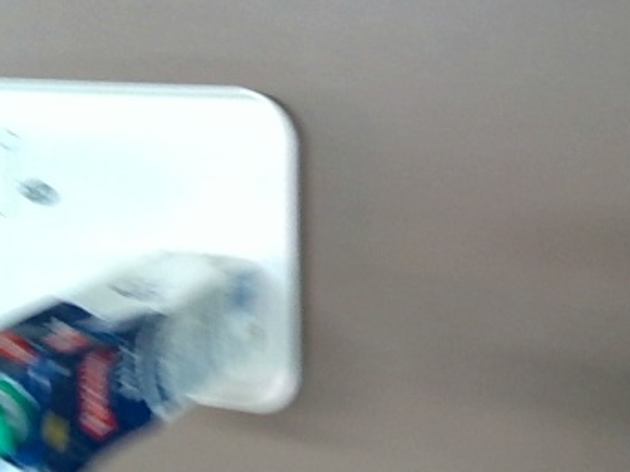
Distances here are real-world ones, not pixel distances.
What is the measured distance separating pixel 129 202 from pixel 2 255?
12.7 cm

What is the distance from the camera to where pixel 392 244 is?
1.476 feet

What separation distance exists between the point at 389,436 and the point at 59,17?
0.36m

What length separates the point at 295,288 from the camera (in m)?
0.48

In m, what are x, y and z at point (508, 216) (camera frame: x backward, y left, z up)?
(-0.419, -0.117, 0.012)

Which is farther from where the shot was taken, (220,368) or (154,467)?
(154,467)

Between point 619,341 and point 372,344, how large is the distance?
0.518 feet

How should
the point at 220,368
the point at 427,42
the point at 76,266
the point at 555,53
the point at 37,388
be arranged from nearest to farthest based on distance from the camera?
the point at 37,388, the point at 555,53, the point at 427,42, the point at 220,368, the point at 76,266

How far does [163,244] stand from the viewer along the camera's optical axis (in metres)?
0.51

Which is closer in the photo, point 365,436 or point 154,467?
point 365,436

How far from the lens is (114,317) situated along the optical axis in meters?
0.39

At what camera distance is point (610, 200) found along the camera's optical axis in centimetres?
39.5

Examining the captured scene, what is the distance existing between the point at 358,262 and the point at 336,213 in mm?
35

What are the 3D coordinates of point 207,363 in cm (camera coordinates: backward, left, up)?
(-45.3, 6.6, -8.0)

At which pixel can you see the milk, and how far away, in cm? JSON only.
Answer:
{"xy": [83, 374], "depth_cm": 35.4}

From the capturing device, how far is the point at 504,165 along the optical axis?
414mm

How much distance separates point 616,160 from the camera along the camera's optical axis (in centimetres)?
39.0

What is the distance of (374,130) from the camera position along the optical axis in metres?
0.44
